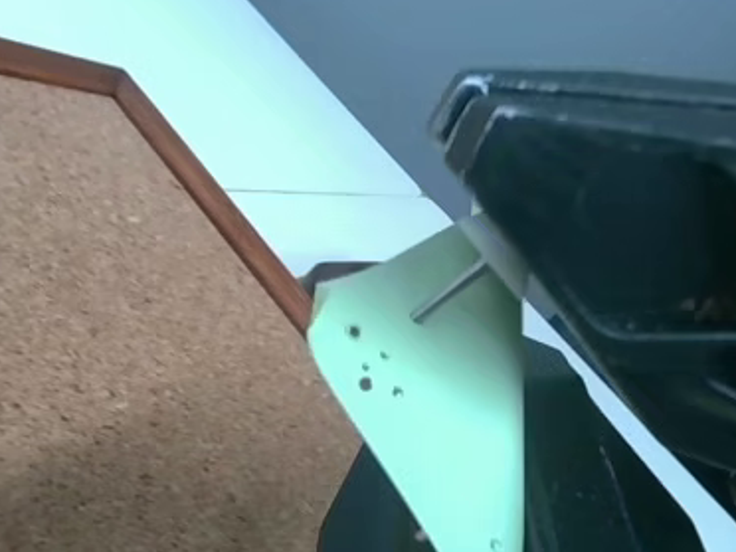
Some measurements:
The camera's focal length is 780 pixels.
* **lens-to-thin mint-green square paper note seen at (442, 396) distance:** 6.4 cm
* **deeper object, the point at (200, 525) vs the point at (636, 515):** The point at (200, 525)
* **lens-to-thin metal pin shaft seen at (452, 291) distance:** 6.8 cm
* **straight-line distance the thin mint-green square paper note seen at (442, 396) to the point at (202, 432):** 13.6 cm
